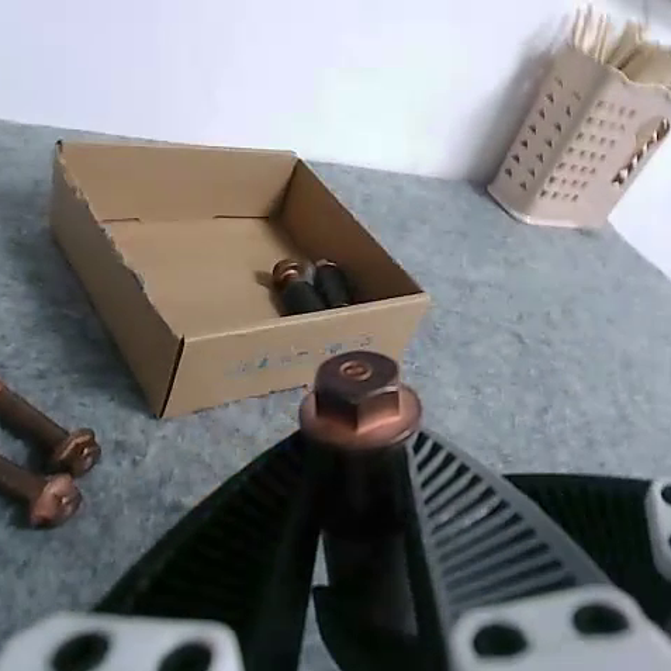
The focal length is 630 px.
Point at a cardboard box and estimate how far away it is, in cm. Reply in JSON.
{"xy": [290, 363], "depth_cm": 30.2}
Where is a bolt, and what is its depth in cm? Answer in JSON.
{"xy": [360, 401], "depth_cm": 10.0}
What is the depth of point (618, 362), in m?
0.50
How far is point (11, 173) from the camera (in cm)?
36.8
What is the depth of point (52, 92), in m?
0.41
